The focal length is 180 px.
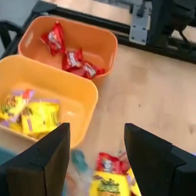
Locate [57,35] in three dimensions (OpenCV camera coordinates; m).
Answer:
(-0.100, -0.154, 0.432)

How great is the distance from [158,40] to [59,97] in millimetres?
319

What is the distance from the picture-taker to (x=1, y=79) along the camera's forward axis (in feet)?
1.13

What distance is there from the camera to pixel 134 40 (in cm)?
51.8

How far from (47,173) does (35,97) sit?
13.81 inches

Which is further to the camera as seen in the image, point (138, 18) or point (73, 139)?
point (138, 18)

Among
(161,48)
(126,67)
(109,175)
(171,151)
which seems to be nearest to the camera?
(171,151)

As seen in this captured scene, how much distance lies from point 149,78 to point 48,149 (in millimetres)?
452

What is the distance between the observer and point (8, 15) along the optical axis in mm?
1809

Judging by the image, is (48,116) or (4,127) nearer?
(4,127)

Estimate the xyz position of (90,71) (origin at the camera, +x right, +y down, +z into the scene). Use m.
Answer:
(-0.019, -0.066, 0.437)

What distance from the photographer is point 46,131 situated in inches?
13.39

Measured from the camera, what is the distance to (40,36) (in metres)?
0.44

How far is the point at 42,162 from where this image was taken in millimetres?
59

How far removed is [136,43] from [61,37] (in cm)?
22.2

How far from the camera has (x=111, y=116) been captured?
40.4cm

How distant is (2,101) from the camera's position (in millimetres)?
357
